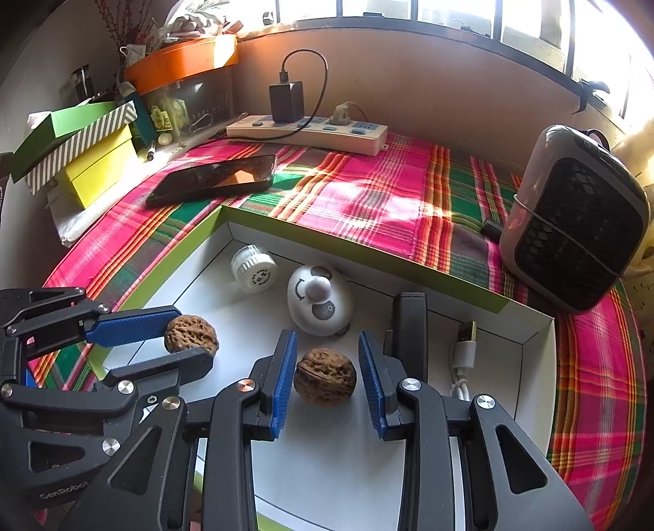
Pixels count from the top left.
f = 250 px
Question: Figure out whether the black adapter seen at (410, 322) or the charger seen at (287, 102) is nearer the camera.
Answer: the black adapter

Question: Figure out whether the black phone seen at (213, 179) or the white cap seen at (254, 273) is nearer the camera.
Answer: the white cap

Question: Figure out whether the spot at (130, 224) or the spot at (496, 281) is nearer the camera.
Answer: the spot at (496, 281)

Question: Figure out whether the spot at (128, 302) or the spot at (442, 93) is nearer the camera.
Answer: the spot at (128, 302)

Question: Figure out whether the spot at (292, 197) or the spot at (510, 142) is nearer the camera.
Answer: the spot at (292, 197)

